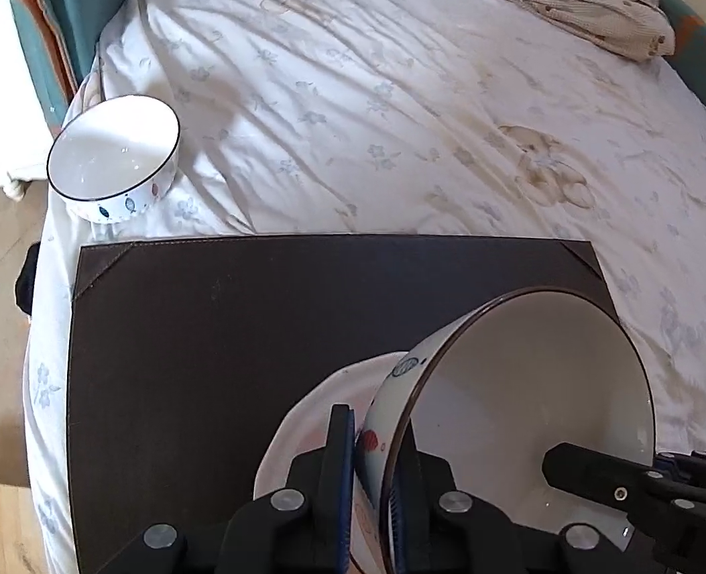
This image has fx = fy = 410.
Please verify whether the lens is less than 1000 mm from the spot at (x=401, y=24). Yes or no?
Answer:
yes
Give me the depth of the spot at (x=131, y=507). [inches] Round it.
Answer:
8 in
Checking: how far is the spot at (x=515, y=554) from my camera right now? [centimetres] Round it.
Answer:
6 cm
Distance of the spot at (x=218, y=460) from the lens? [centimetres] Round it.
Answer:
23 cm
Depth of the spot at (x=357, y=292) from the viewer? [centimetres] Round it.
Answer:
31 cm
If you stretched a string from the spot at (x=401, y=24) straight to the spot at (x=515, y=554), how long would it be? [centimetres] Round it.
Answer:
63 cm
